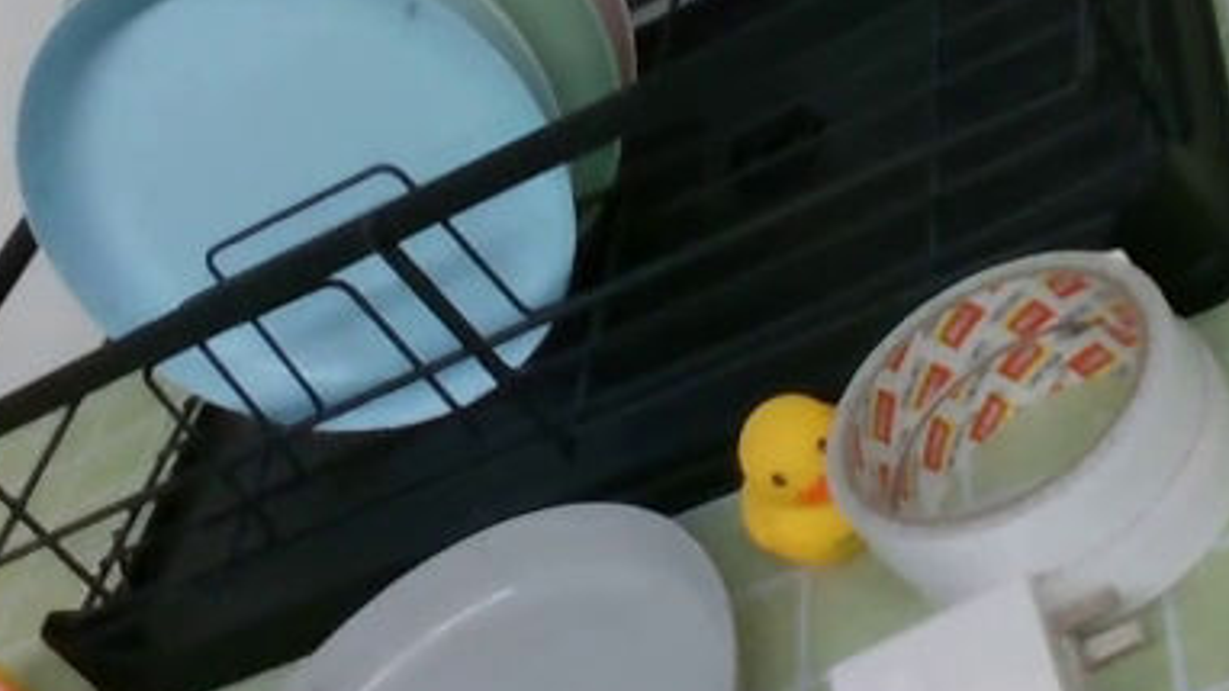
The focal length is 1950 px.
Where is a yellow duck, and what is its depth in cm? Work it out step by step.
Pixel: (793, 519)
Opposite edges: (773, 399), (808, 563)
Apparent size = √((808 − 773)² + (563 − 399)²) = 168 px
Actual size ≈ 4.2 cm
Distance from the camera = focal length × actual size / apparent size = 1950 × 4.2 / 168 = 48.8 cm
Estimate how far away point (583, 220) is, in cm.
62.4
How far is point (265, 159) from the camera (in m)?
0.645
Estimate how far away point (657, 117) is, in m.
0.482
